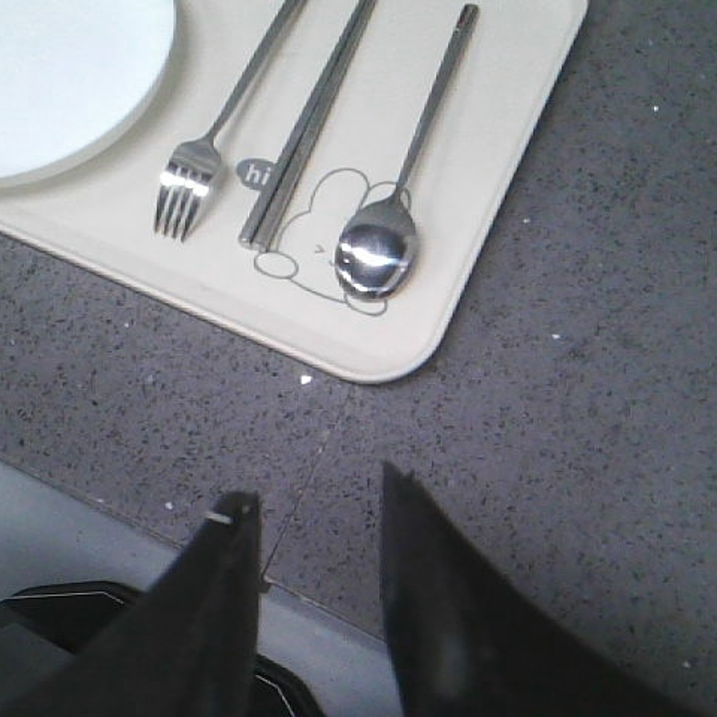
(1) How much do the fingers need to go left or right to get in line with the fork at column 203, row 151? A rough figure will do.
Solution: 6 cm to the left
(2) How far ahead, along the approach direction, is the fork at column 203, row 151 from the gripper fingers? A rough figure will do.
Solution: 27 cm
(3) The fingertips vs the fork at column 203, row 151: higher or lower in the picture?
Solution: lower
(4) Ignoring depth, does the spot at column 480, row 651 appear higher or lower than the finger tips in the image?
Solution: lower
